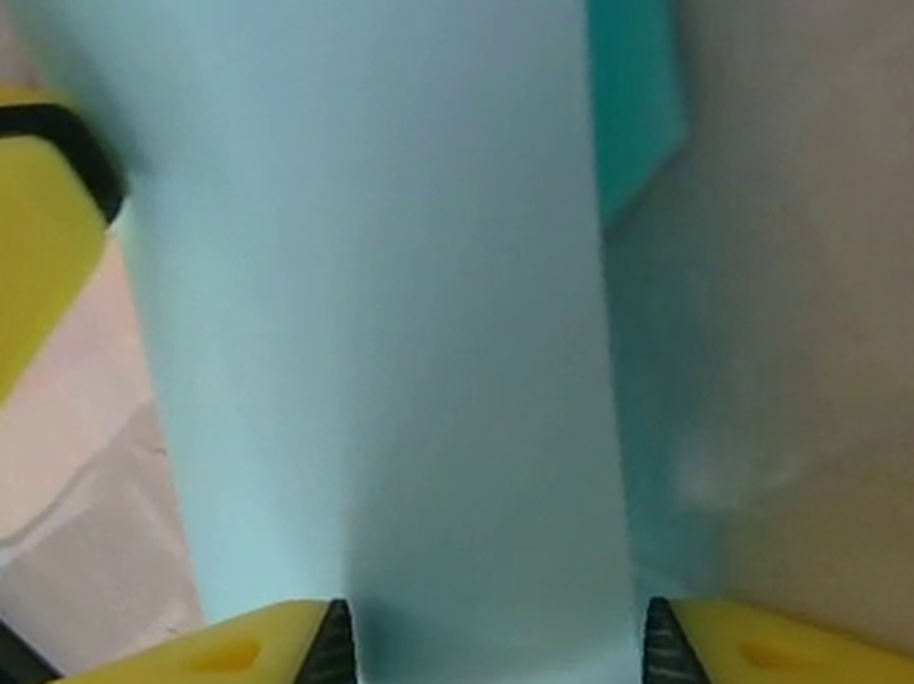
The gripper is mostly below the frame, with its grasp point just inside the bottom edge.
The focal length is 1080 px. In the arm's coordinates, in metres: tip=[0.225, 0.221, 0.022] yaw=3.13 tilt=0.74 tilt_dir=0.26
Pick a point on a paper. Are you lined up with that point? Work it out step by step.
Paper: pixel (358, 134)
Going straight down, the gripper lands at: (560, 588)
Gap right in the picture ~ -0.023 m
Gap up in the picture ~ 0.039 m
Picture right, in the arm's axes = (cos(yaw), sin(yaw)) = (cos(3.13), sin(3.13)) = (-1.000, 0.012)
Picture up, in the arm's axes = (-sin(yaw), cos(yaw)) = (-0.012, -1.000)
Move = gap right * picture right + gap up * picture up = -0.023 * (-1.000, 0.012) + 0.039 * (-0.012, -1.000) = (0.023, -0.039) m
New position = tip + move = (0.225, 0.221) + (0.023, -0.039) = (0.248, 0.182) m
Length of the move = sqrt(0.023**2 + (-0.039)**2) = 0.045 m
Lined up (within 0.02 m)? 0.045 >= 0.02, so no
